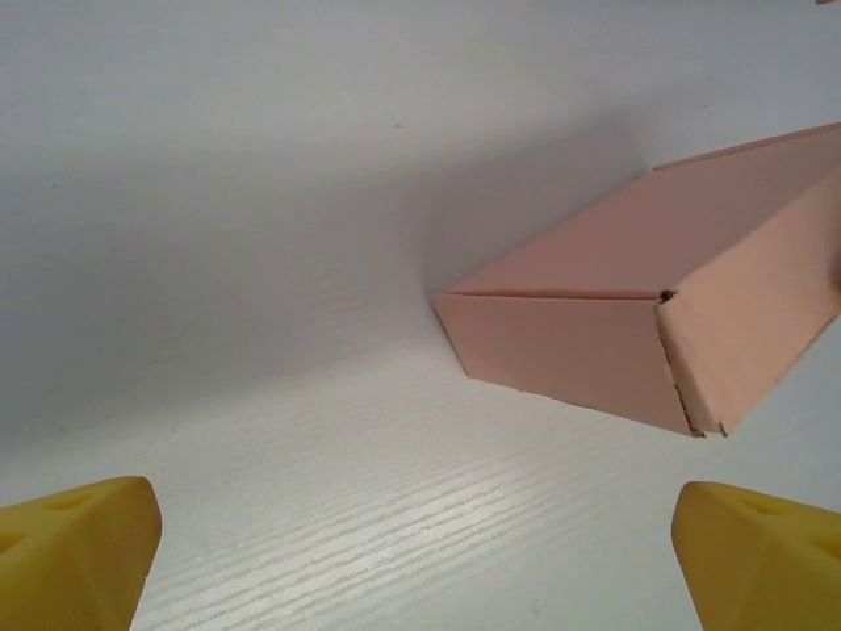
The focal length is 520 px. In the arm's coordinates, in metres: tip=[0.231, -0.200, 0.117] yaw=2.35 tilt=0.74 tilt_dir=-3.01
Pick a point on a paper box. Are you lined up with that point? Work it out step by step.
Paper box: at (664, 308)
Spot straight below the gripper: (286, 440)
Gap right in the picture ≈ 0.051 m
Gap up in the picture ≈ 0.038 m
Picture right, in the arm's axes = (cos(yaw), sin(yaw)) = (cos(2.35), sin(2.35)) = (-0.703, 0.711)
Picture up, in the arm's axes = (-sin(yaw), cos(yaw)) = (-0.711, -0.703)
Move = gap right * picture right + gap up * picture up = 0.051 * (-0.703, 0.711) + 0.038 * (-0.711, -0.703) = (-0.063, 0.010) m
Goal = tip + move = (0.231, -0.200) + (-0.063, 0.010) = (0.168, -0.190) m
Distance to move = sqrt((-0.063)^2 + 0.010^2) = 0.064 m
Lined up (within 0.02 m)? 0.064 >= 0.02, so no
